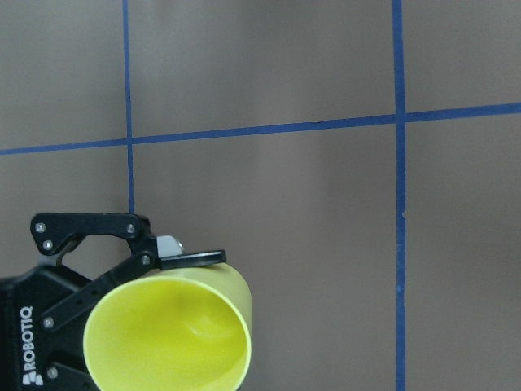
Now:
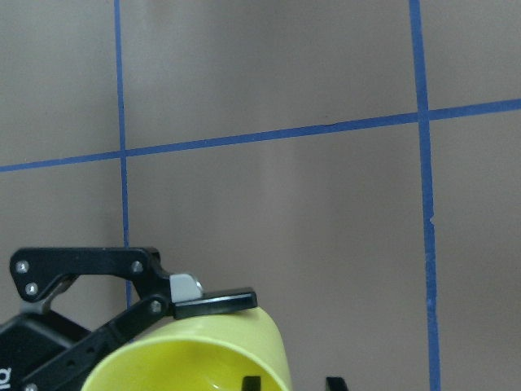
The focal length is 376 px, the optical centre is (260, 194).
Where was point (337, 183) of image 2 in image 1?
[321, 177]
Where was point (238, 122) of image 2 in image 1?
[234, 116]
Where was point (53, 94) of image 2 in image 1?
[66, 83]
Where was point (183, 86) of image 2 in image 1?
[185, 80]
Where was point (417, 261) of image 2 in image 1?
[389, 250]
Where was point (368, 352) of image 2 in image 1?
[342, 329]
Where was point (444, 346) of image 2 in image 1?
[409, 327]
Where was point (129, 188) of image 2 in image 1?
[135, 173]
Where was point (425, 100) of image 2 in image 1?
[402, 103]
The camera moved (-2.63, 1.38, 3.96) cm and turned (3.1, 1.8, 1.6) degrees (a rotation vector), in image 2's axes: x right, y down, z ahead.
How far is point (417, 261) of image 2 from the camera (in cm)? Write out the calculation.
In image 1: (389, 250)
Lens distortion: small
Without the rotation = (389, 250) rotated by (-3.1, -1.8, -1.6) degrees = (379, 267)
Parallax in x = 379 - 417 = -38 px
Pixels from centre = 379 - 260 = 119 px
Depth = (focal length * move right - pixels from centre * move ahead) / parallax = (376 * (-2.63) - 119 * 3.96) / (-38) = (-988.88 - 471.24) / (-38) = -1460.12 / (-38) = 38.4 cm
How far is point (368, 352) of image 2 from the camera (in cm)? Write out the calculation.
In image 1: (342, 329)
Lens distortion: small
Without the rotation = (342, 329) rotated by (-3.1, -1.8, -1.6) degrees = (335, 349)
Parallax in x = 335 - 368 = -33 px
Pixels from centre = 335 - 260 = 75 px
Depth = (focal length * move right - pixels from centre * move ahead) / parallax = (376 * (-2.63) - 75 * 3.96) / (-33) = (-988.88 - 297) / (-33) = -1285.88 / (-33) = 39.0 cm
